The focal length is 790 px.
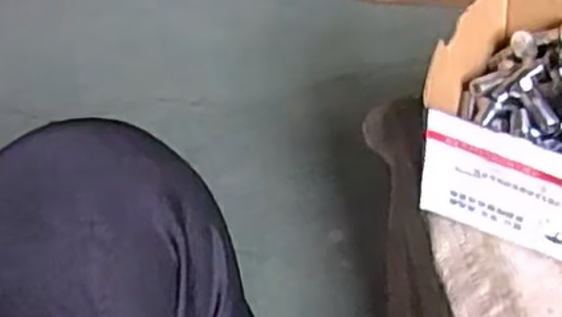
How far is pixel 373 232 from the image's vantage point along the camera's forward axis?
86.4 centimetres

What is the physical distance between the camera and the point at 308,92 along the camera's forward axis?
3.381 ft

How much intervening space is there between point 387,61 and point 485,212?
0.61m

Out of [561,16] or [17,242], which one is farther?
[561,16]

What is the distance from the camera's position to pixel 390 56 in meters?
1.04

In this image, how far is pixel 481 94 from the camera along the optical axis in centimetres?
48.1

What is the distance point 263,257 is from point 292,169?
131mm

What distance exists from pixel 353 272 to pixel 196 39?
46.2 cm

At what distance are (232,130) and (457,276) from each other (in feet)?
1.86

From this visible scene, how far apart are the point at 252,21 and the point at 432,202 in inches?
28.81

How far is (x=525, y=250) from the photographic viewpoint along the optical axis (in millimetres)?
448

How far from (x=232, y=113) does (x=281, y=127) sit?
0.228 ft

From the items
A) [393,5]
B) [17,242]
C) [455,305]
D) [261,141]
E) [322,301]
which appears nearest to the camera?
[17,242]

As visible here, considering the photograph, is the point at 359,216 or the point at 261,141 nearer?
the point at 359,216

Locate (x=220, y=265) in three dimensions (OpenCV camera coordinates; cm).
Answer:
(-2.9, 5.2, 39.0)

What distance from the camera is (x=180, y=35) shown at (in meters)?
1.15

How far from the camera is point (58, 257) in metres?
0.34

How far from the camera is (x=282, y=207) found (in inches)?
35.29

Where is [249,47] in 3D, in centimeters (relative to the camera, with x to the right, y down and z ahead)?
(-4.4, -15.7, 111.2)

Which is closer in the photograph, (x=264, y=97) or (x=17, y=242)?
(x=17, y=242)

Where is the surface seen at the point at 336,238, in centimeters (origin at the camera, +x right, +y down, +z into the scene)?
(6.0, 8.7, 86.9)

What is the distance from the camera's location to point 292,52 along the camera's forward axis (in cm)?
109.2

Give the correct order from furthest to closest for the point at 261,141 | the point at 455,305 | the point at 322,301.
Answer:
the point at 261,141, the point at 322,301, the point at 455,305
